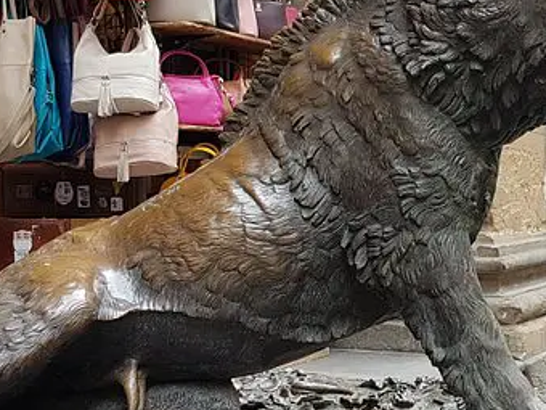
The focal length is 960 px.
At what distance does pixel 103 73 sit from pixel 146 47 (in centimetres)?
19

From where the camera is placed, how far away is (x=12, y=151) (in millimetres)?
4084

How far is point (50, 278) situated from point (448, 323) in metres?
0.79

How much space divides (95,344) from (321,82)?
0.71 metres

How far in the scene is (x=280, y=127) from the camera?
204 centimetres

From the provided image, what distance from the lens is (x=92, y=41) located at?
12.4 ft

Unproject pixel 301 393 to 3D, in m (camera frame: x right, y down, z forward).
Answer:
(0.08, 0.52, 2.68)

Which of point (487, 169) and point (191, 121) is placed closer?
point (487, 169)

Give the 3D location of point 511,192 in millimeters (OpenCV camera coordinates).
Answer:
(1003, -55, 3953)

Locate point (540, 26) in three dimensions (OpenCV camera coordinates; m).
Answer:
(0.50, -0.33, 1.75)

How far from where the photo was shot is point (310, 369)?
12.1 ft

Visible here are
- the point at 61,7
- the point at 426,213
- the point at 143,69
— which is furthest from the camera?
the point at 61,7

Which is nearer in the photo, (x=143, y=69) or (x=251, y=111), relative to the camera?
(x=251, y=111)

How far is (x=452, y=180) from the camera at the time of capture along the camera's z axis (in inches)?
74.3

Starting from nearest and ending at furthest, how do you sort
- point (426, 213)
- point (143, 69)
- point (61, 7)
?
point (426, 213), point (143, 69), point (61, 7)

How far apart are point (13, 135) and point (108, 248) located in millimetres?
2056

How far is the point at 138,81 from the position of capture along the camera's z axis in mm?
3657

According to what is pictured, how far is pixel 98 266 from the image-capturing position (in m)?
2.02

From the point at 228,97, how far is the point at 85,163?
79 centimetres

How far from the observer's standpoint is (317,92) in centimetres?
199

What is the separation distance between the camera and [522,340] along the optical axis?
3.51m

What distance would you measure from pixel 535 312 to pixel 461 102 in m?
2.04

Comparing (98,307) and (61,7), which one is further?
(61,7)
